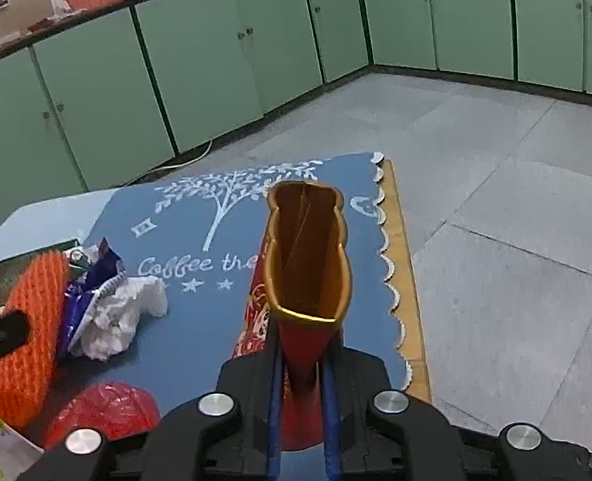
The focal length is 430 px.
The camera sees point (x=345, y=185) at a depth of seventeen inches.
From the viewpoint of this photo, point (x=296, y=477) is eight inches away.
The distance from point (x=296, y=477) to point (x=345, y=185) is twelve inches.
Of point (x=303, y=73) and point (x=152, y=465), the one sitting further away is point (x=303, y=73).
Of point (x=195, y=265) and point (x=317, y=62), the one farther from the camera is point (x=317, y=62).
